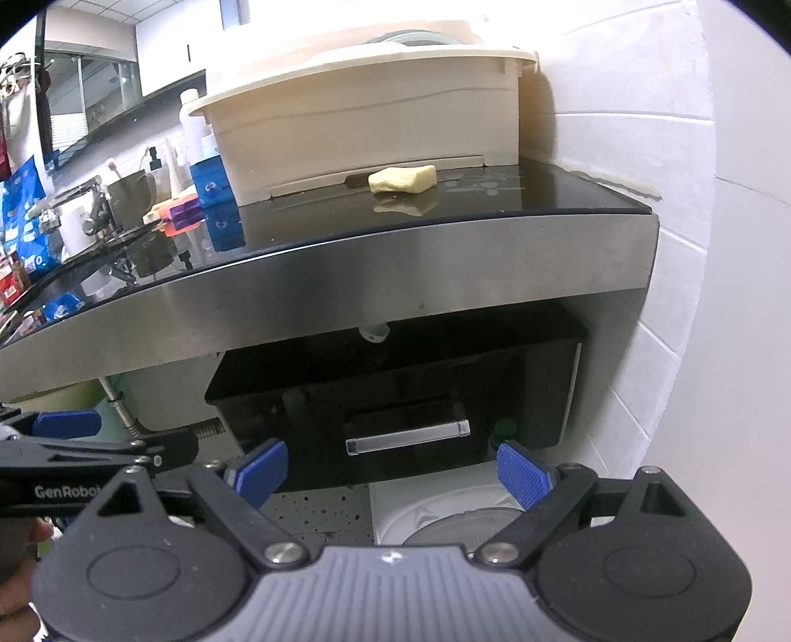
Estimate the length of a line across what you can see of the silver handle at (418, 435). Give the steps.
Actual size ≈ 14.4 cm
Endpoints: (346, 448), (469, 427)
Size in pixels = √((469 - 346)² + (448 - 427)²) = 125 px
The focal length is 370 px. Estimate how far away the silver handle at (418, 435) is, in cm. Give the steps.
Depth = focal length · actual size / size in pixels = 370 · 14.4 / 125 = 42.6 cm
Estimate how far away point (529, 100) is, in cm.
39.7
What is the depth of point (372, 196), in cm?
32.4
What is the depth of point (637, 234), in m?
0.247
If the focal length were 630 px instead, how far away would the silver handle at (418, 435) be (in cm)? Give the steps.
Depth = focal length · actual size / size in pixels = 630 · 14.4 / 125 = 72.6 cm
